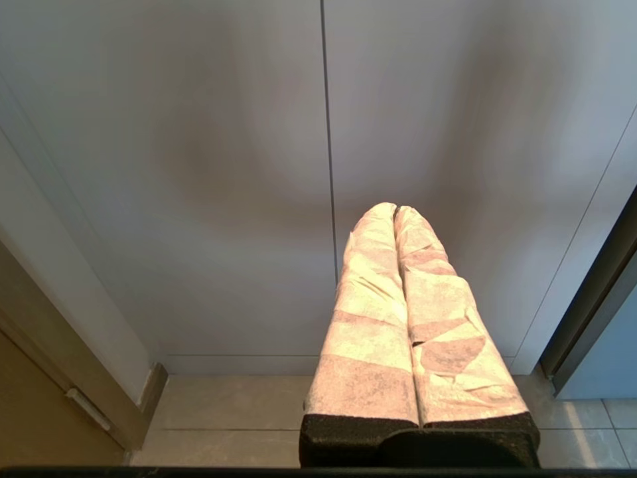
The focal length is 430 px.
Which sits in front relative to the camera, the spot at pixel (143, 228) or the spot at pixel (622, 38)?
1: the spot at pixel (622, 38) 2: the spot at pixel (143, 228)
1
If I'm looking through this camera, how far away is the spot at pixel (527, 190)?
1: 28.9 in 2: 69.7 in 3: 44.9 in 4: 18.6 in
1
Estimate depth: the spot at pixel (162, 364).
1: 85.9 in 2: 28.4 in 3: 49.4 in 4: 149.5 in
3
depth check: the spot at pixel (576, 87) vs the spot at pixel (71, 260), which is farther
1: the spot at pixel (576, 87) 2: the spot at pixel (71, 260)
2
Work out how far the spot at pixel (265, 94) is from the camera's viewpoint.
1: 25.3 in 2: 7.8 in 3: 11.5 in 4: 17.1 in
1
